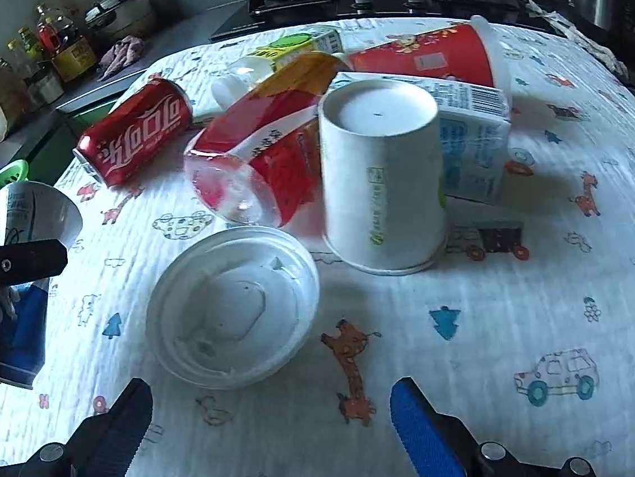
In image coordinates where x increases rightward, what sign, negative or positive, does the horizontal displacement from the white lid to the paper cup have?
positive
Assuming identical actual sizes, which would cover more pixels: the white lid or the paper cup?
the paper cup
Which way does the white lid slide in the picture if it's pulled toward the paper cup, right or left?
right
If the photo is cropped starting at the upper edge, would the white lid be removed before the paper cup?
no
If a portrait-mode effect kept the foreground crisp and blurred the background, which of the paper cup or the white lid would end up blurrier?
the white lid
